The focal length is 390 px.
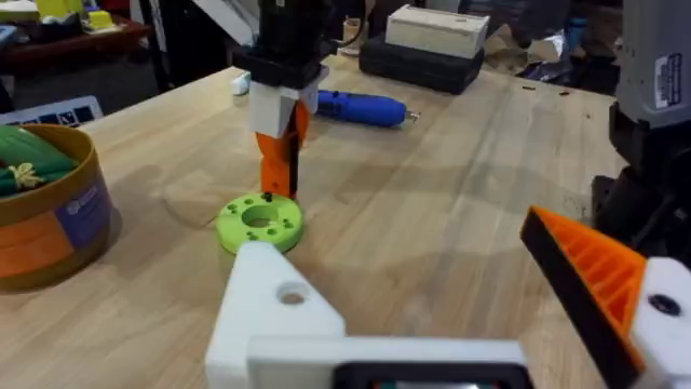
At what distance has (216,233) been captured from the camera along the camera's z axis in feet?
1.367

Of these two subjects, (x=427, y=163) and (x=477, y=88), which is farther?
(x=477, y=88)

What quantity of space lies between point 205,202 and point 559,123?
609mm

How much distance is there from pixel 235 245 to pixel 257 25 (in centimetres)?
20.8

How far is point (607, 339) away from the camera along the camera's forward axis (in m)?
0.142

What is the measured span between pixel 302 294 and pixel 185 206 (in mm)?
361

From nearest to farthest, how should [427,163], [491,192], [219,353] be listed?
1. [219,353]
2. [491,192]
3. [427,163]

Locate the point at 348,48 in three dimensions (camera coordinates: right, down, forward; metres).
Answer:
(0.014, -0.363, 0.949)

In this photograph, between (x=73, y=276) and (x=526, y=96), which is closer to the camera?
(x=73, y=276)

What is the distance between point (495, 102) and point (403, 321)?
0.565m

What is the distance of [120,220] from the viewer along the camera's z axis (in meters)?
0.425

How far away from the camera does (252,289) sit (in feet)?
0.427

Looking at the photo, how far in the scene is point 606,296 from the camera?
0.152m

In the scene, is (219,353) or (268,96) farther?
(268,96)

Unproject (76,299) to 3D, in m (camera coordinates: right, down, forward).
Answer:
(-0.231, 0.088, 0.340)

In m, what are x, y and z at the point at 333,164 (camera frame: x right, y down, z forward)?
(-0.013, -0.046, 0.542)

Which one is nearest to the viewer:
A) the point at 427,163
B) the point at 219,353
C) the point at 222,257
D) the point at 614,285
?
the point at 219,353

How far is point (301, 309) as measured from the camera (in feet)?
0.404

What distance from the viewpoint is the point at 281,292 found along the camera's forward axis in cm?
13.2

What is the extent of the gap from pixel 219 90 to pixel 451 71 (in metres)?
0.439

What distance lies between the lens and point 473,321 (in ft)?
1.132

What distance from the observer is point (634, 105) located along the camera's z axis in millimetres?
346

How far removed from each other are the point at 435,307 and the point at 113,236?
0.329 m
